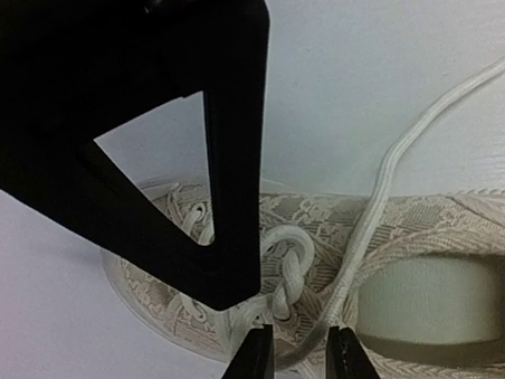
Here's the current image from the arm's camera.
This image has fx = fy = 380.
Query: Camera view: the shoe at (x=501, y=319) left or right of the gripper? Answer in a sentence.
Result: The shoe at (x=501, y=319) is positioned to the gripper's right.
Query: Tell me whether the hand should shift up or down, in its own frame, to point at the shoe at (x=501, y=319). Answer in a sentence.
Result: To aim directly at the shoe at (x=501, y=319), the end effector must shift, in its own frame, down.
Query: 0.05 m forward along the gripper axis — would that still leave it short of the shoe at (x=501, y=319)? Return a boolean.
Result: False
